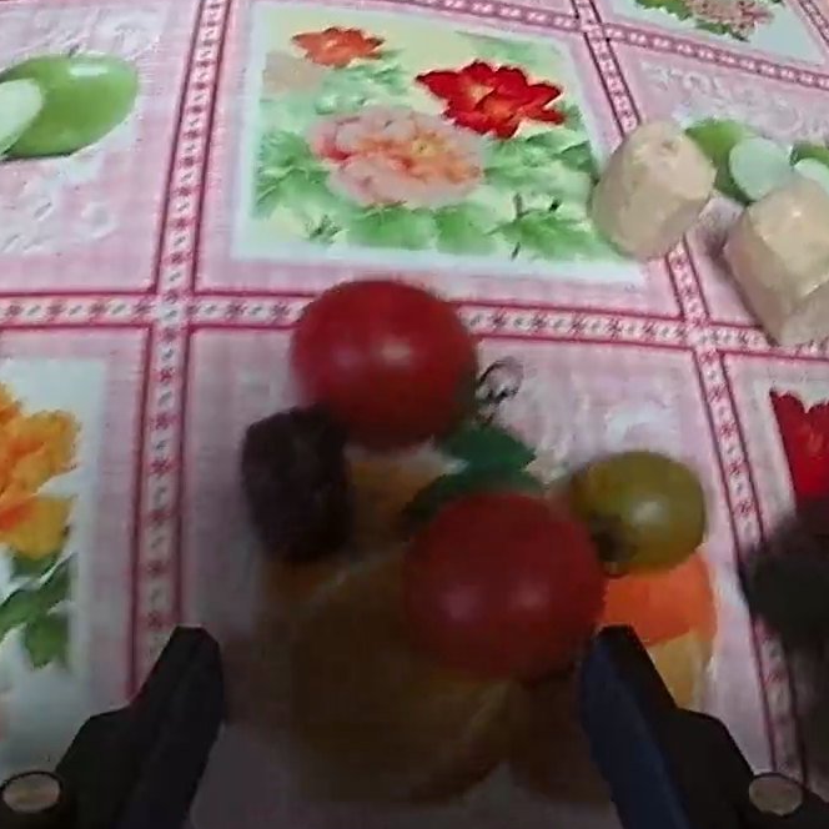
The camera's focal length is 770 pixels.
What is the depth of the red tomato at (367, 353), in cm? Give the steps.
Real size ≈ 3.2 cm
Endpoints: (299, 319), (465, 403)
Size in the image = √((465 - 299)² + (403 - 319)²) = 186 px
Distance = focal length × real size / size in the image = 770 × 3.2 / 186 = 13.2 cm
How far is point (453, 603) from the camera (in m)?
0.113
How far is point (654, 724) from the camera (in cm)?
9.0
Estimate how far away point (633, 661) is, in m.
0.105
